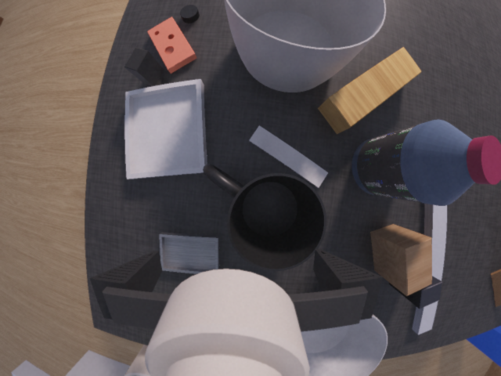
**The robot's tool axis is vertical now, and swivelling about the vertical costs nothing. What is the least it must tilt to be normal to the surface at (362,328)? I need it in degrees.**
60 degrees

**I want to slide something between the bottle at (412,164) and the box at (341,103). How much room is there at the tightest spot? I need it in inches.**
1.0 in

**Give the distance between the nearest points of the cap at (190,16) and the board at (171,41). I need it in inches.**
0.4 in

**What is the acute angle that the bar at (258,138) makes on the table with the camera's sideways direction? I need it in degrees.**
34 degrees

